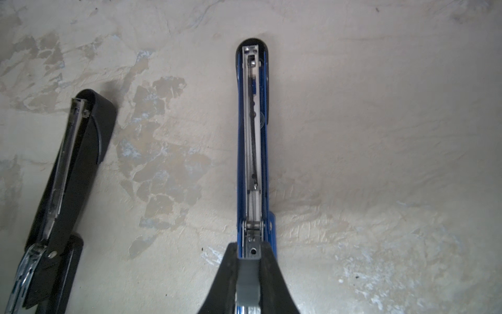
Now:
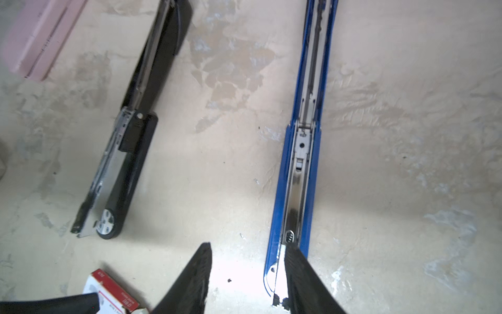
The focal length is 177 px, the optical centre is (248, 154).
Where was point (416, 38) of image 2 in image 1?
[349, 144]
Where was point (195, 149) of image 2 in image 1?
[131, 279]
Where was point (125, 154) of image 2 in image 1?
[35, 307]
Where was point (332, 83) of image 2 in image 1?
[275, 194]
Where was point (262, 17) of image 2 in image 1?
[194, 118]
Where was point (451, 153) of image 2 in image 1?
[400, 270]
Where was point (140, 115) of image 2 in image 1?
[52, 254]
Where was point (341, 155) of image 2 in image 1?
[293, 278]
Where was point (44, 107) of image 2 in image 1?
out of view
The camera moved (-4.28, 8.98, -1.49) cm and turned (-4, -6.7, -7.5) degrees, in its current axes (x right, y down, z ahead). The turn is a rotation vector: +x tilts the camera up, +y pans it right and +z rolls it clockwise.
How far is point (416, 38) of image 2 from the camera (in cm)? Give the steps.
Match in image 1: (349, 144)
Lens distortion: small, but non-square pixels can throw off triangulation
Depth ≈ 15.5 cm
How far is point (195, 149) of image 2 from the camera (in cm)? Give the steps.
Match in image 1: (131, 279)
Lens distortion: small, but non-square pixels can throw off triangulation
Depth ≈ 20.1 cm
